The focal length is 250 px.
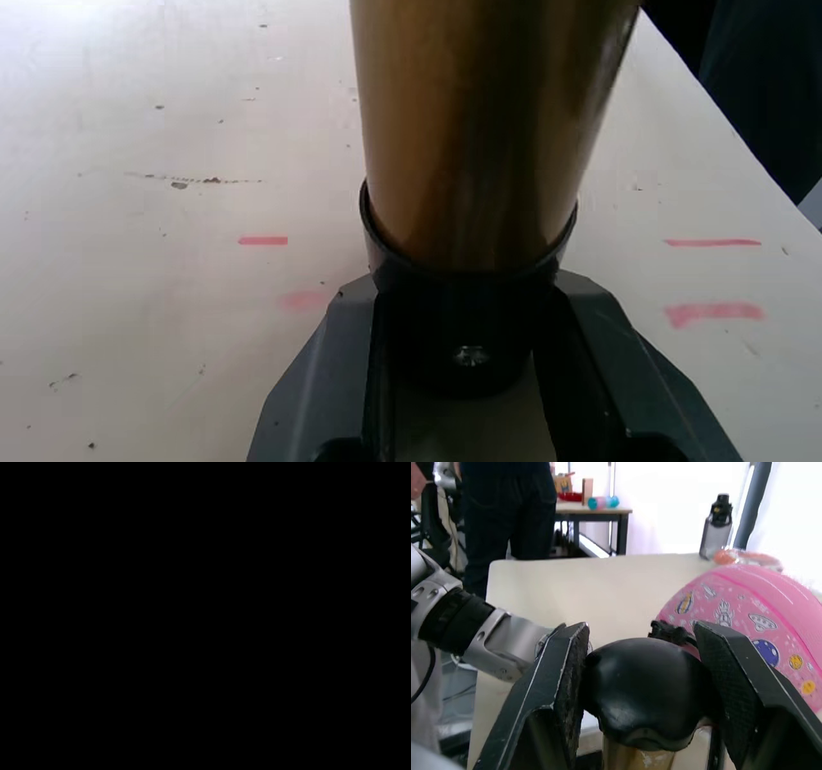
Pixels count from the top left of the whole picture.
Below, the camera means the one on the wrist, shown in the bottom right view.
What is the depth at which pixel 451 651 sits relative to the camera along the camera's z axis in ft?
0.776

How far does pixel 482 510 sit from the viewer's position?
3.291 ft

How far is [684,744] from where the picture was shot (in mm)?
67

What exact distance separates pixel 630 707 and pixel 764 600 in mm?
163

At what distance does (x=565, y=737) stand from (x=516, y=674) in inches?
8.10

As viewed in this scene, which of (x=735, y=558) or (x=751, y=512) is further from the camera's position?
(x=751, y=512)

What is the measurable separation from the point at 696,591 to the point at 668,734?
0.172 metres

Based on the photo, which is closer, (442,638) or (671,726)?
(671,726)

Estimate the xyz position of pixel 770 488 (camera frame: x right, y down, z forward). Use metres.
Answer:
(0.516, -0.425, 0.836)

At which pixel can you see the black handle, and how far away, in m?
[645, 686], 0.071 m

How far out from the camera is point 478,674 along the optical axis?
320 mm

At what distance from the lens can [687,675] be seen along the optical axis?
7.5cm

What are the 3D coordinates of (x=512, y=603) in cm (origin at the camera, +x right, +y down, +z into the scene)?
(-21.0, -2.2, 49.9)

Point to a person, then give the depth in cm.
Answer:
(508,506), 101.8 cm

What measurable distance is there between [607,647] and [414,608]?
0.217 m

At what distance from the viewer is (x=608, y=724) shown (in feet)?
0.223

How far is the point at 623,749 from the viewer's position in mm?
69

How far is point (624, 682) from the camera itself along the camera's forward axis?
0.072 metres

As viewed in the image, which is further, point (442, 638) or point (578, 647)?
point (442, 638)
